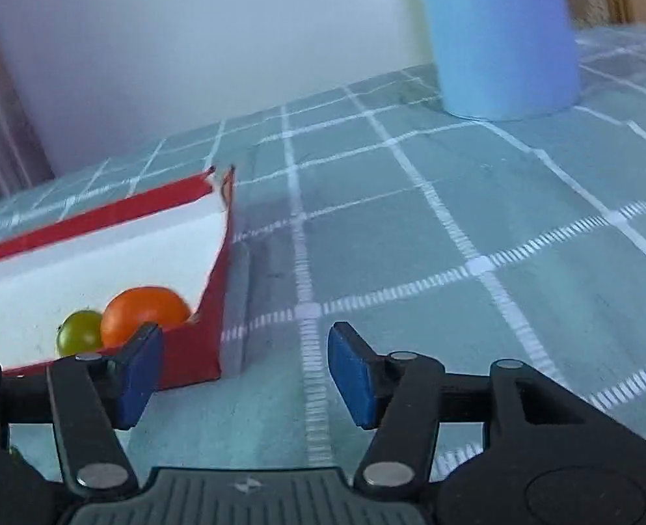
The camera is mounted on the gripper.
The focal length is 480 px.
Compute the depth of the spot at pixel (113, 237) in camera coordinates. In centimetres, please. About 36.8 centimeters.
Going by depth from the camera, is the spot at pixel (544, 331) the nearer one relative to the spot at pixel (475, 179)? Reply YES or NO. YES
I'd like to know which is nearer the camera: the spot at pixel (313, 13) or the spot at pixel (320, 162). The spot at pixel (320, 162), I think.
Which lies at the greater depth: the spot at pixel (90, 242) or the spot at pixel (43, 2)? Looks like the spot at pixel (43, 2).
